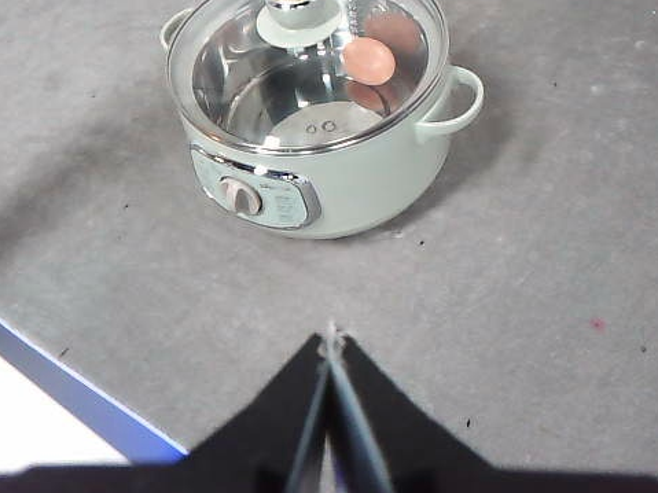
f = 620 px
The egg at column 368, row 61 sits five hundred eighty-seven millimetres from the camera.
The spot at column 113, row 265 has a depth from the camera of five hundred eighty-six millimetres.
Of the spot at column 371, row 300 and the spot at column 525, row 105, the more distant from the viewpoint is the spot at column 525, row 105.
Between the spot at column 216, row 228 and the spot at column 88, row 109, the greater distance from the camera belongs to the spot at column 88, row 109.
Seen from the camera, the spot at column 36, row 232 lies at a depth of six hundred eighteen millimetres.
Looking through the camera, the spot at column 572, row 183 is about five hundred sixty-five millimetres away.
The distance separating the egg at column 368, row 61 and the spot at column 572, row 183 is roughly two hundred twenty-one millimetres.
